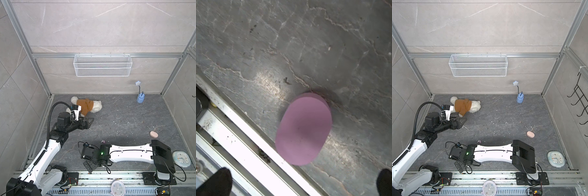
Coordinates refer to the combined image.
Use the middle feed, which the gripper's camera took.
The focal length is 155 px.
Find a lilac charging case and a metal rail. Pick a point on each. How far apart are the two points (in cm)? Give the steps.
Lilac charging case: at (304, 129), depth ≈ 12.8 cm
Metal rail: at (241, 131), depth ≈ 16.4 cm
Gap across the image ≈ 6.7 cm
Depth gap = 16.4 - 12.8 = 3.6 cm
Total distance = √(gap across the image² + depth gap²) = √(6.7² + 3.6²) = 7.6 cm
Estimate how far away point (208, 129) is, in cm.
16.6
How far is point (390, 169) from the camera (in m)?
0.150
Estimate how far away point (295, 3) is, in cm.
13.7
